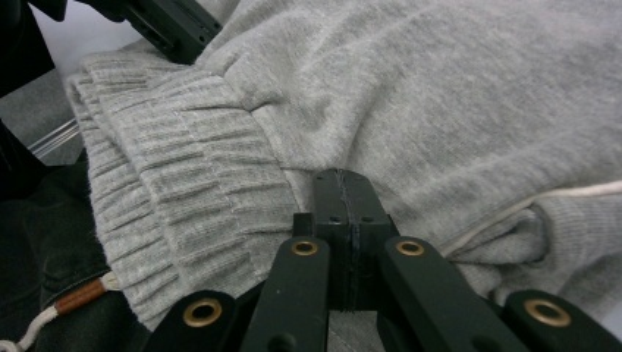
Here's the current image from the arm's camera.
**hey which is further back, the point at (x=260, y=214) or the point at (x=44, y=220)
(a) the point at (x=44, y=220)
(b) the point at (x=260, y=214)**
(a)

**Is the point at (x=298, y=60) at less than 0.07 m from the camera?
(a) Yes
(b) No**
(b)

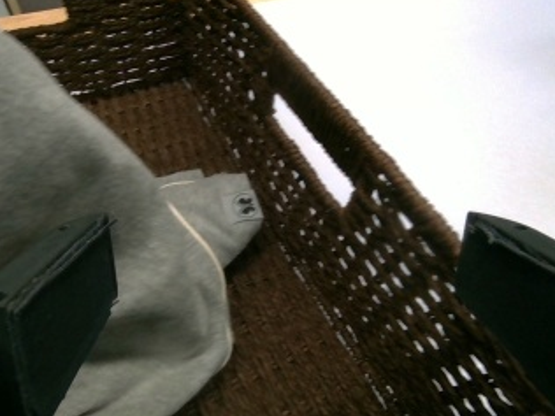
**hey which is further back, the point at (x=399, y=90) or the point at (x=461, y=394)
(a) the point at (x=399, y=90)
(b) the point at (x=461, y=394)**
(a)

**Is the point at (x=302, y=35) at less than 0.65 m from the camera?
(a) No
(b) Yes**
(b)

